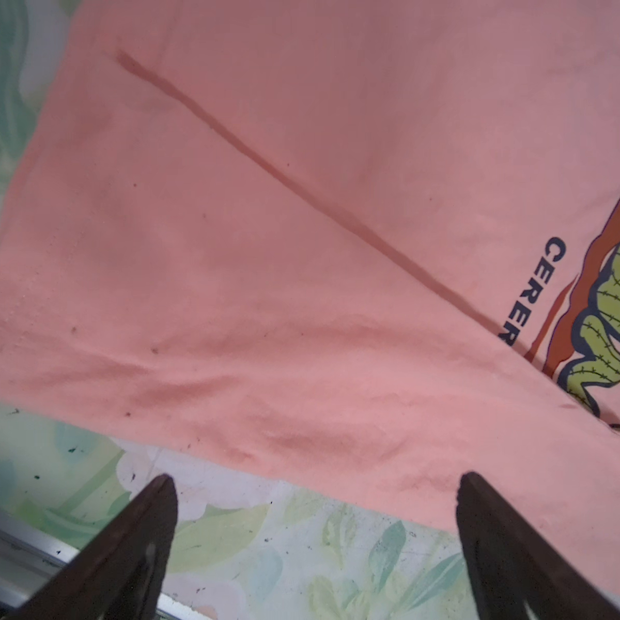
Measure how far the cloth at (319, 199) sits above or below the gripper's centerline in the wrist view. Up 0.05 meters
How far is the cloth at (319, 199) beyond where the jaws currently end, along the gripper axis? Roughly 0.10 meters
